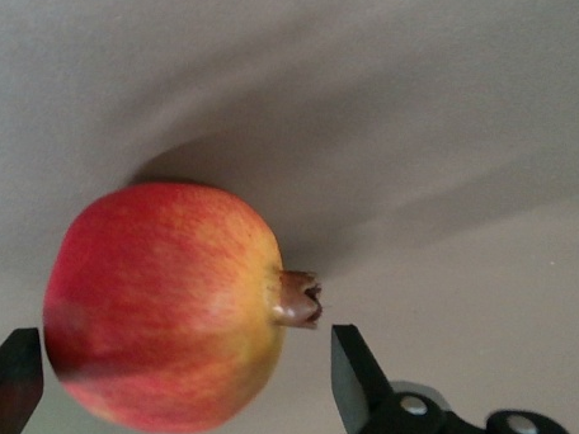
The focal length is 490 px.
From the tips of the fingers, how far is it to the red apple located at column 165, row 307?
Approx. 41 mm
